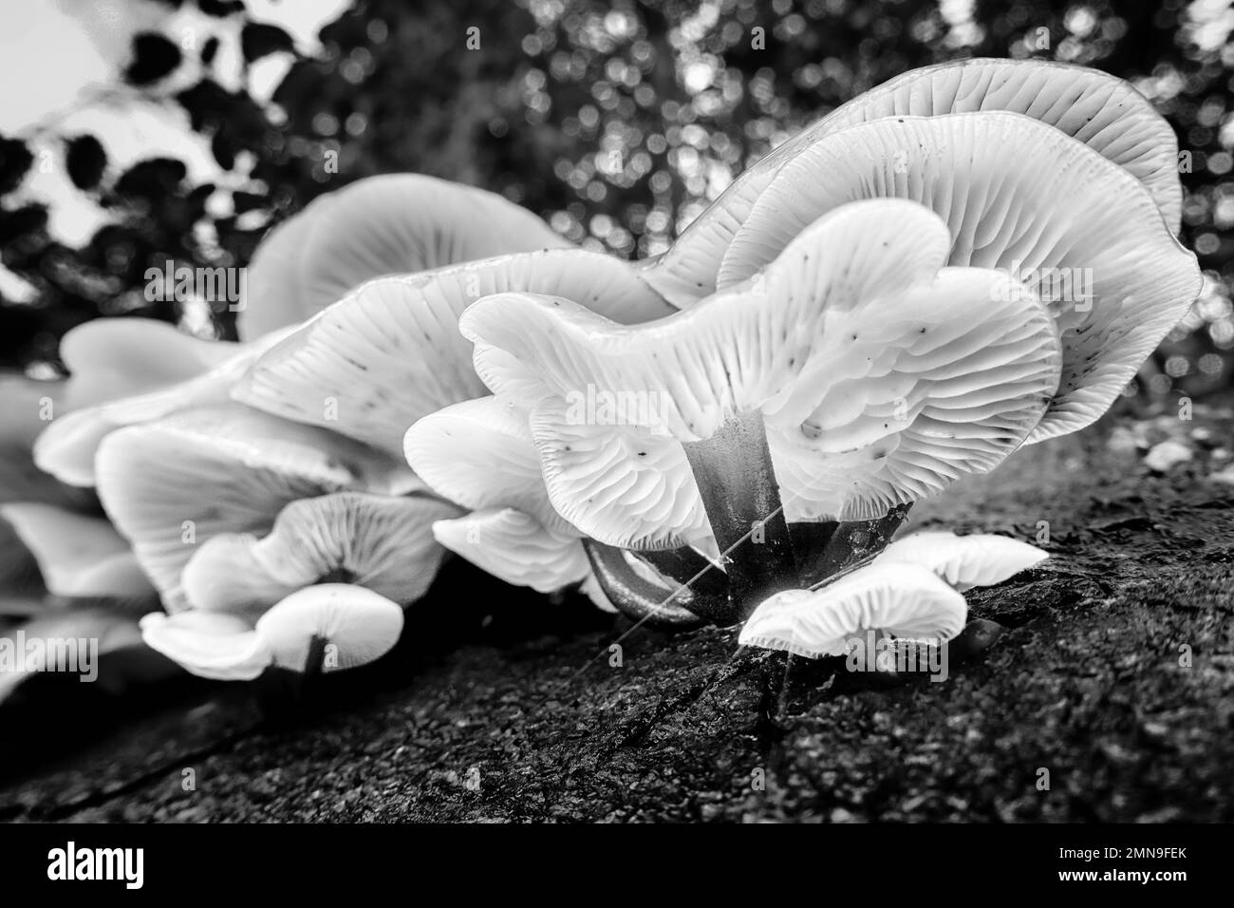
I want to know how far the mushroom stem at column 743, row 512 is from the camera. Somewhere near 0.086 metres.
I want to know how far the curved mushroom cap at column 796, row 358 is from the camera. Somewhere near 0.079 metres.
I want to know how far the spot at pixel column 640, row 587 is from the camera. Somewhere near 0.098 metres.
